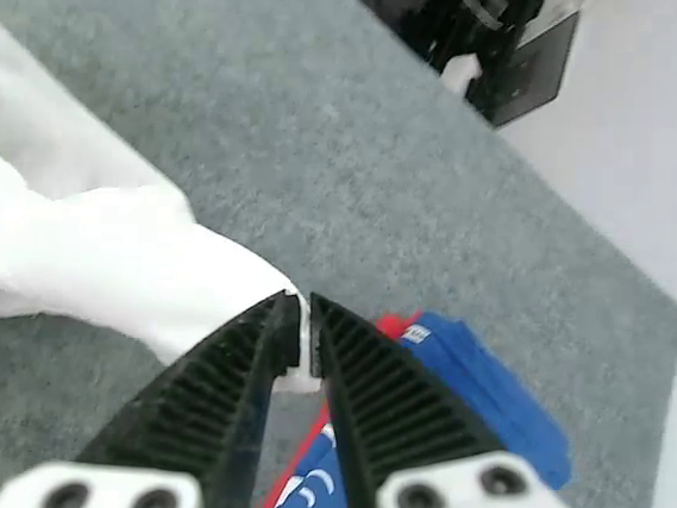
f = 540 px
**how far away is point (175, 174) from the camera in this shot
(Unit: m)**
Approximately 0.369 m.

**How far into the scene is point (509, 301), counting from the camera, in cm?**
The depth is 50.6 cm.

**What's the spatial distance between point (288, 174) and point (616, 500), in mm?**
The distance is about 439 mm.

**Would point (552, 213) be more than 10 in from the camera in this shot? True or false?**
true

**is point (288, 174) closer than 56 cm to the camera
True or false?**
true

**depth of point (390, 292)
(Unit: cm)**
43.9 cm from the camera.

